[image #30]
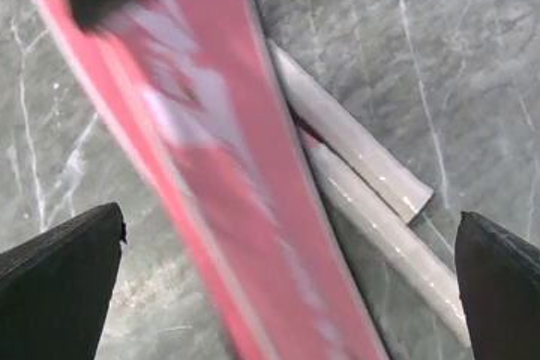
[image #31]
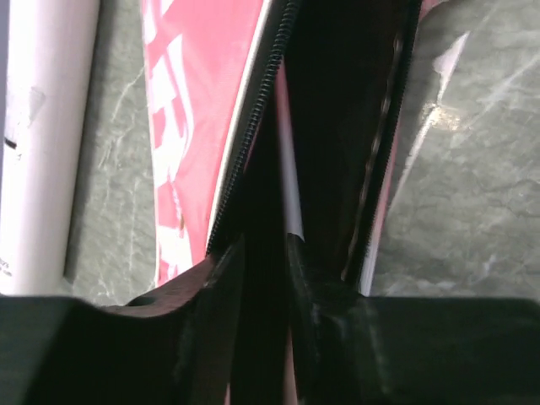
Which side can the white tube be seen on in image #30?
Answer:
right
